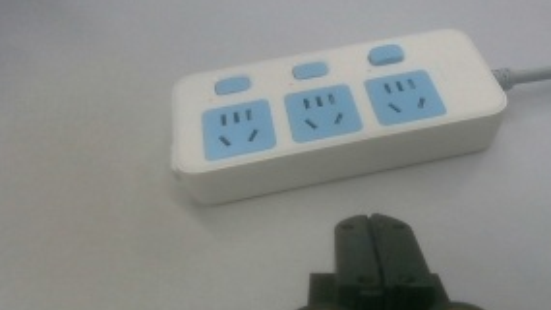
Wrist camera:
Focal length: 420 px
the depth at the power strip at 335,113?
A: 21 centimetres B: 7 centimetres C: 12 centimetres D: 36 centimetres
A: 21 centimetres
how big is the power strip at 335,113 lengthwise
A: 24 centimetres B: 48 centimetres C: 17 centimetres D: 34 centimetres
C: 17 centimetres
